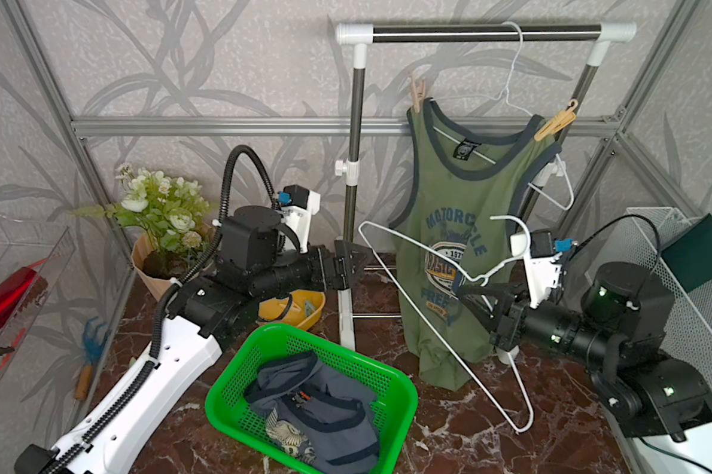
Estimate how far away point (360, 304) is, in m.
1.13
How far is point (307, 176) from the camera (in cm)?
108.6
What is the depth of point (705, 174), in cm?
78.4
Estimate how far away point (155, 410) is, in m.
0.45
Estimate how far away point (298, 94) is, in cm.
93.0
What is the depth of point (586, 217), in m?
1.12
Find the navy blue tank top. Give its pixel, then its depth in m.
(326, 418), 0.814 m
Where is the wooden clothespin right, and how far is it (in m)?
(565, 118), 0.646 m
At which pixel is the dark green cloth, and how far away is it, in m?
(702, 253), 0.735 m
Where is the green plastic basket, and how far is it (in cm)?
(393, 393), 88.5 cm
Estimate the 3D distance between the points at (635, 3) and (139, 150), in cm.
103.5
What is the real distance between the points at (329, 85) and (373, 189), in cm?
28.9
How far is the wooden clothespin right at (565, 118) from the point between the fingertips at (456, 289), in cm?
30.6
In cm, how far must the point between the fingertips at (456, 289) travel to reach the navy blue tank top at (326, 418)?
35.9
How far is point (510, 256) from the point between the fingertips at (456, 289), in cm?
9.6
